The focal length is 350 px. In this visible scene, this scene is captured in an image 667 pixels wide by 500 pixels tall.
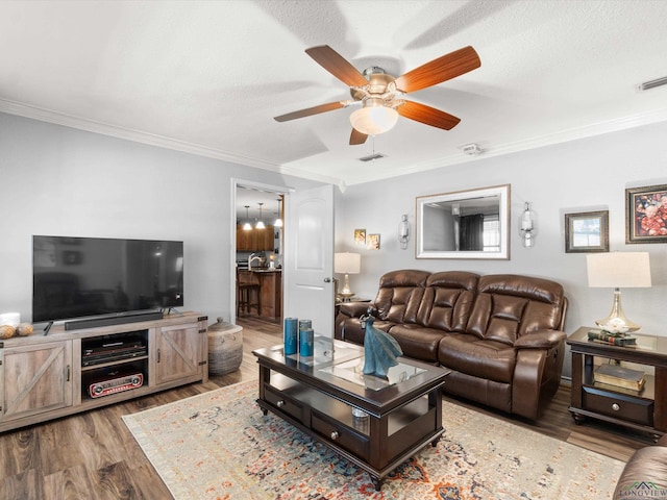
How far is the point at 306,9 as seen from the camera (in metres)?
1.78

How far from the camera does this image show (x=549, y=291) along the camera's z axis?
3.29 meters

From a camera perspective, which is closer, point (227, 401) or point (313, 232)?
point (227, 401)

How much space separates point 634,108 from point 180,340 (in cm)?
449

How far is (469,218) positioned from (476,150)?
0.79 metres

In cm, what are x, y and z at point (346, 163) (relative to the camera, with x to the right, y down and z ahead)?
(18, -119, 475)

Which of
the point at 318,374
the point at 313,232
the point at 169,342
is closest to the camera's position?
the point at 318,374

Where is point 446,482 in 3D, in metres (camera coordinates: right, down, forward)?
(0.63, 1.30, 1.93)

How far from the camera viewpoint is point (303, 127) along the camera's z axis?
11.1ft

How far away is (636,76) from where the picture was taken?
2408 millimetres

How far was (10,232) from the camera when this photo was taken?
2889 millimetres

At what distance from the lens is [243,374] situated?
3689mm

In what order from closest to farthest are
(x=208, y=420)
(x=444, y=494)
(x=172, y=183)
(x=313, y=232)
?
(x=444, y=494) < (x=208, y=420) < (x=172, y=183) < (x=313, y=232)

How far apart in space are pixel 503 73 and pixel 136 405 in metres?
3.85

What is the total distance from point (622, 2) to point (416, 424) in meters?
2.48

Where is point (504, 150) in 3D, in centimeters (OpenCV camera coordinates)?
(192, -111, 388)

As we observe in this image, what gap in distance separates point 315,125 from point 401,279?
2200 mm

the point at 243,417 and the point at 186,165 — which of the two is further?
the point at 186,165

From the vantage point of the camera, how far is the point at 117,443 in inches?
92.3

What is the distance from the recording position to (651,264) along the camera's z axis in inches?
118

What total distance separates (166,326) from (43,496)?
4.91 feet

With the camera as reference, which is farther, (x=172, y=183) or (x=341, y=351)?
(x=172, y=183)

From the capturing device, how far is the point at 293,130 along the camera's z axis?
3.48 meters
